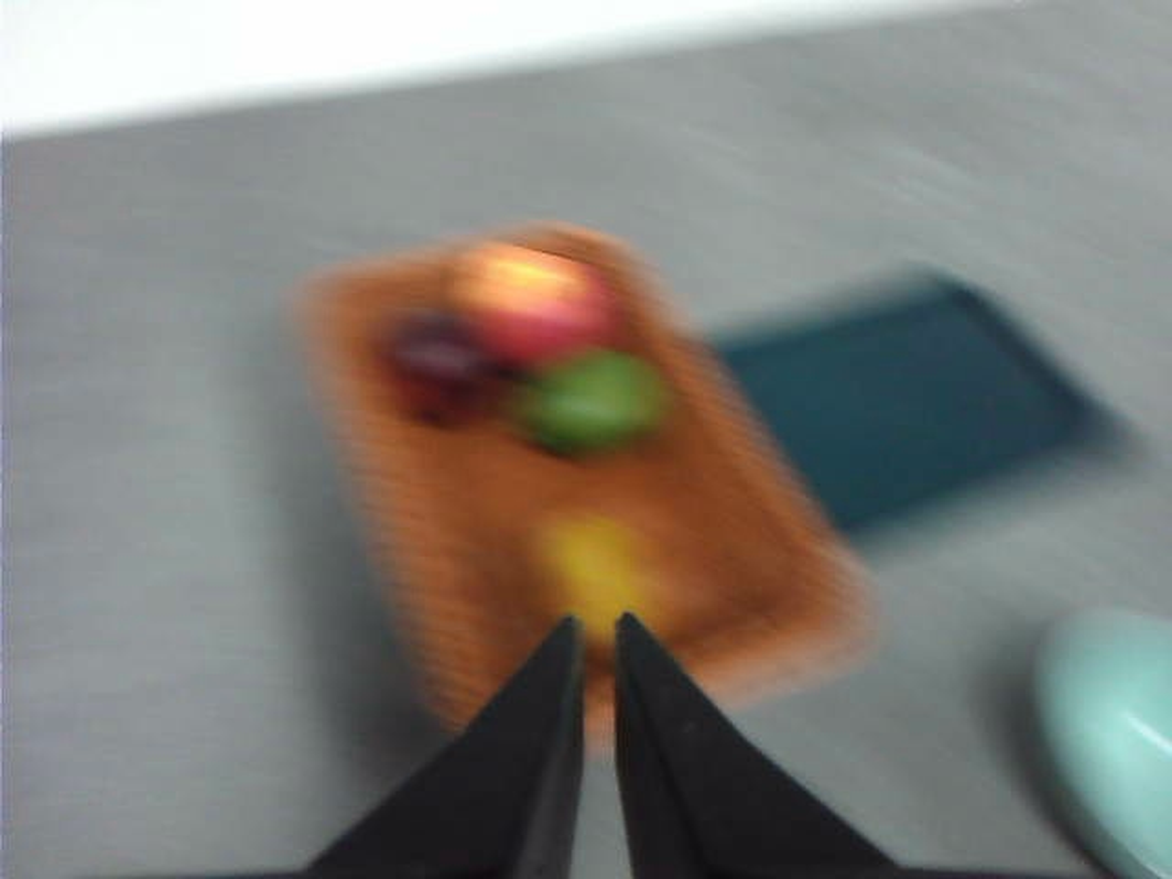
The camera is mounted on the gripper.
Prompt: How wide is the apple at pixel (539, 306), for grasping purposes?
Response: 7.0 centimeters

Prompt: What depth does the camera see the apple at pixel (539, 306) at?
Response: 46.6 centimeters

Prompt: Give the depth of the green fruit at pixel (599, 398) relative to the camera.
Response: 44.8 centimeters

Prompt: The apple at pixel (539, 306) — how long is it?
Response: 10.2 centimeters

